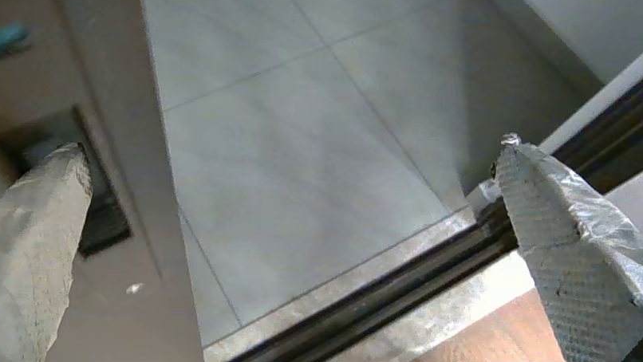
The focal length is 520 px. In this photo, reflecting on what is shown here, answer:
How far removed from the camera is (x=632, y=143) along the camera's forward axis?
0.99m

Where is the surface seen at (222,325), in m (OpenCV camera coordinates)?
(-0.239, 0.346, 1.211)

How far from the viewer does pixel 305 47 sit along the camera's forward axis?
1618 millimetres

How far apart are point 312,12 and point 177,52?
1.506 feet

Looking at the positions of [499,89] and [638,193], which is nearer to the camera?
[638,193]

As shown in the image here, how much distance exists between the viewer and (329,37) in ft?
5.41

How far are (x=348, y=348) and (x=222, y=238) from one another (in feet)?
1.33

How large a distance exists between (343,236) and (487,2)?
999 millimetres

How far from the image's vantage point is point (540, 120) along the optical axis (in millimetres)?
1633

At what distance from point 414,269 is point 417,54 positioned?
70.3cm

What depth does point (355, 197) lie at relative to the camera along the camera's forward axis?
55.88 inches

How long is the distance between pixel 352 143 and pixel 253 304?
53.7 cm

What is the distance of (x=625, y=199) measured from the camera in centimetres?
106.1

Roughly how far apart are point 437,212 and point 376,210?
0.16 meters

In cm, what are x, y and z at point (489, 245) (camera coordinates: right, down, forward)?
(42.7, 16.9, 140.8)

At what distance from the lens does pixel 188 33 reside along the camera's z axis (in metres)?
1.56

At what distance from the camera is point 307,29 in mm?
1652

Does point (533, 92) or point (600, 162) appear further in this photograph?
point (533, 92)

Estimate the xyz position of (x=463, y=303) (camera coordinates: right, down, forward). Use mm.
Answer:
(335, 295, 1297)

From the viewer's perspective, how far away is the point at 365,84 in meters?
1.59

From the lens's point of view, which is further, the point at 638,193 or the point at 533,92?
the point at 533,92
